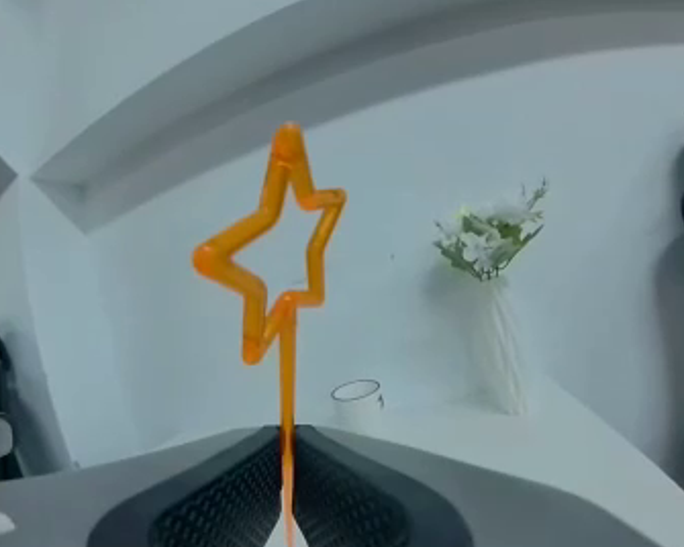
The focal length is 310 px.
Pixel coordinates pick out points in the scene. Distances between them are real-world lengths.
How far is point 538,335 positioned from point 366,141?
18.48 inches

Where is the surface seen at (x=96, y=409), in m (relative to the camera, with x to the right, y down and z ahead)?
(-0.592, 0.342, 0.574)

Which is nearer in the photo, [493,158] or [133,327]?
[493,158]

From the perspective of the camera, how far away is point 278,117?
1.918 ft

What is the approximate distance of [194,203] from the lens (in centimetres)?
61.6

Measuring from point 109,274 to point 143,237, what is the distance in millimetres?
160

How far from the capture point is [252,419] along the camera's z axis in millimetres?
600

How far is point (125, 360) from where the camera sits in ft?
2.151

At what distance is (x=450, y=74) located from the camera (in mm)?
534

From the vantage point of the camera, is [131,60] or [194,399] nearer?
[131,60]

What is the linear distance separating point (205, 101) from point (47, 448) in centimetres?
92.1

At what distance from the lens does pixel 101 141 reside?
0.542 metres

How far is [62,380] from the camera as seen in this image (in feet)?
1.670

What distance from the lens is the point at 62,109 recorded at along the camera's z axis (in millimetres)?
490

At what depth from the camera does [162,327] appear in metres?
0.635

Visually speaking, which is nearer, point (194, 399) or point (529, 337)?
point (529, 337)

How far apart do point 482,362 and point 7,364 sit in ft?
3.578

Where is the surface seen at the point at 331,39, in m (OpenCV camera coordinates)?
(-0.005, -0.461, 0.529)

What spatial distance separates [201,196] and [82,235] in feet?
1.340

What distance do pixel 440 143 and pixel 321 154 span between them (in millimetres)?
220

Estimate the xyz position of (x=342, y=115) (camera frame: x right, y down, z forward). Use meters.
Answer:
(0.007, -0.307, 0.566)
